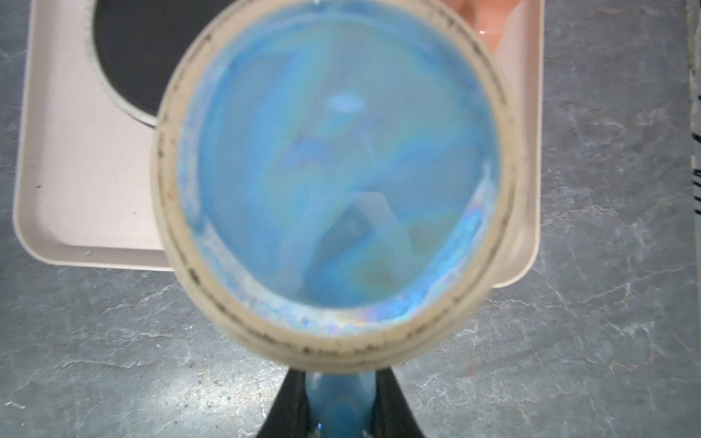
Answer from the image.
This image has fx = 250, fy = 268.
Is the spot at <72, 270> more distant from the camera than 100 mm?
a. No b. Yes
b
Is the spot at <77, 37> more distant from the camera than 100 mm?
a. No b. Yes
b
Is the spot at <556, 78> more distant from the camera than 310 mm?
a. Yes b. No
b
